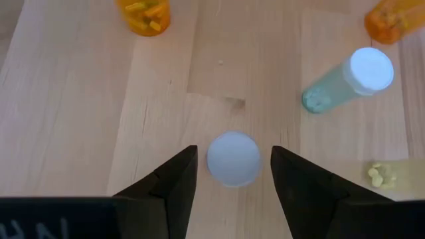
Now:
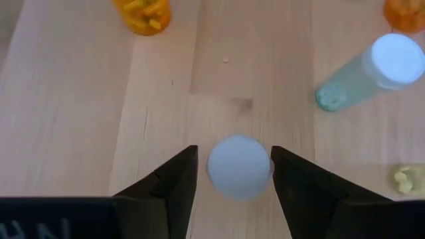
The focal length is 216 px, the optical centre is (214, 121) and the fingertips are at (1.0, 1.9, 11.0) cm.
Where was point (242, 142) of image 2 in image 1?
[237, 138]
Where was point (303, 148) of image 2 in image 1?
[290, 145]
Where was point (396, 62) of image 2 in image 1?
[370, 72]
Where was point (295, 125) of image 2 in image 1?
[284, 124]
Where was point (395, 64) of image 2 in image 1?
[369, 74]
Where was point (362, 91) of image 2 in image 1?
[342, 96]
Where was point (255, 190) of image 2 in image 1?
[247, 183]
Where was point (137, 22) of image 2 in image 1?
[138, 23]
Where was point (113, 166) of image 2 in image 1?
[112, 163]
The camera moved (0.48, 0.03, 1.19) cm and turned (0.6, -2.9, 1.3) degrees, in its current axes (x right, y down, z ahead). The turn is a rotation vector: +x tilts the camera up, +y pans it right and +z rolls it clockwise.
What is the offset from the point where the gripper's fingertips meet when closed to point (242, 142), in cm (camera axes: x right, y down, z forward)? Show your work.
Same point in image 1: (237, 138)
Lens distortion: small
Without the rotation = (237, 138) rotated by (-0.6, 2.9, -1.3) degrees = (249, 140)
Parallax in x = 249 - 242 = 7 px, too small to triangulate
Estimated depth ≈ 10.1 cm
Right of the camera = (x - centre x) × depth / focal length = (242 - 214) × 10.1 / 216 = 1.3 cm
Down from the camera = (y - centre y) × depth / focal length = (142 - 121) × 10.1 / 216 = 1.0 cm
Offset = (right, down, depth) - fingertips = (1.3, 1.0, 10.1) - (1.0, 1.9, 11.0) = (0.3, -0.9, -0.9) cm
Between the fingers? maybe
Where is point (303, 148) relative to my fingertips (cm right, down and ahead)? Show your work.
Same point in image 1: (290, 145)
Lens distortion: small
Without the rotation = (290, 145) rotated by (-0.6, 2.9, -1.3) degrees = (303, 146)
Parallax in y = 146 - 148 = -2 px, too small to triangulate
Estimated depth ≈ 15.0 cm
Right of the camera = (x - centre x) × depth / focal length = (303 - 214) × 15.0 / 216 = 6.2 cm
Down from the camera = (y - centre y) × depth / focal length = (148 - 121) × 15.0 / 216 = 1.9 cm
Offset = (right, down, depth) - fingertips = (6.2, 1.9, 15.0) - (1.0, 1.9, 11.0) = (5.2, 0.0, 4.0) cm
Between the fingers? no
